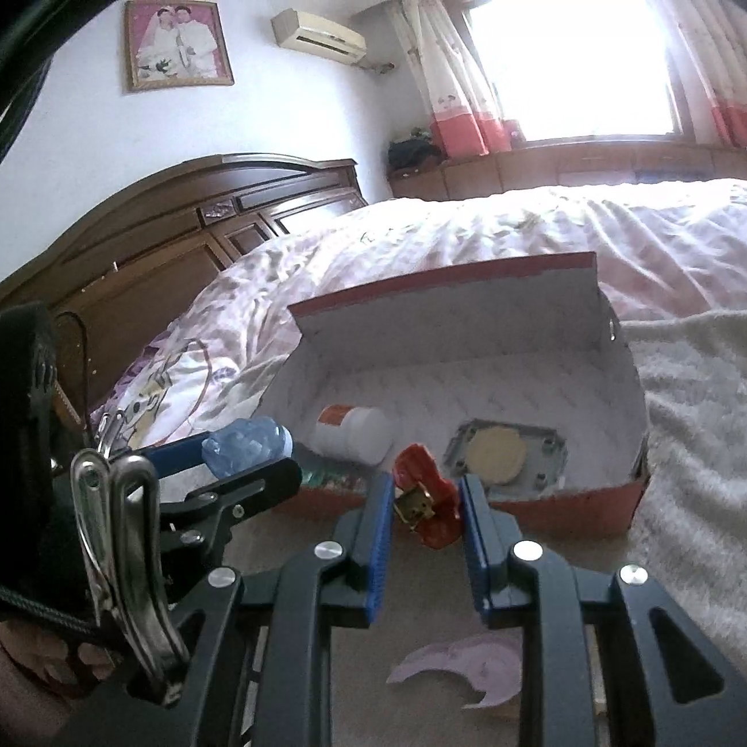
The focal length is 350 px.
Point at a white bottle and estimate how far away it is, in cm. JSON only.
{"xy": [354, 433], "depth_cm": 23.3}
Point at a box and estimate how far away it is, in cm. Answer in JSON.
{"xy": [574, 511], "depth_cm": 14.8}
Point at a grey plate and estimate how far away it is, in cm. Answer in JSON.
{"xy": [542, 462], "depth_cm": 17.8}
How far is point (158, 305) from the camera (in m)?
0.791
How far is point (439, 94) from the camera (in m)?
1.819
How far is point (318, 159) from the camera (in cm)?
153.0
